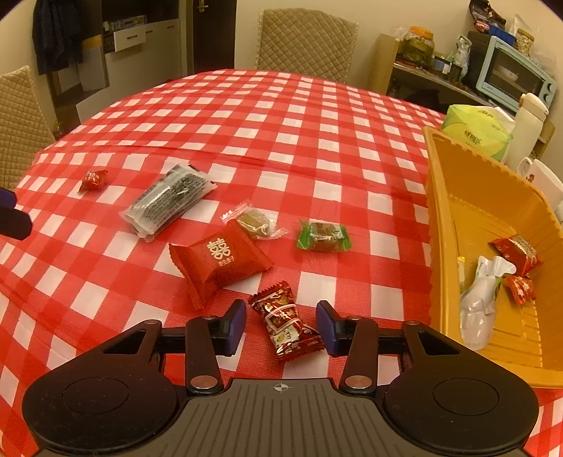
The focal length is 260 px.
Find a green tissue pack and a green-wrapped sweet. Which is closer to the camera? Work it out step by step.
Green tissue pack: pixel (475, 135), depth ≈ 33.6 cm
Green-wrapped sweet: pixel (323, 236), depth ≈ 20.2 cm
Depths: 20.2 < 33.6
Answer: green-wrapped sweet
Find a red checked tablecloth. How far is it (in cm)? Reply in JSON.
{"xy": [282, 115], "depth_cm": 37.7}
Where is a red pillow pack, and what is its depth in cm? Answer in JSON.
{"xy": [217, 259], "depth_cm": 16.6}
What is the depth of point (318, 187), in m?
0.258
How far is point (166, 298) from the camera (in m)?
0.171
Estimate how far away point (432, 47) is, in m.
0.797
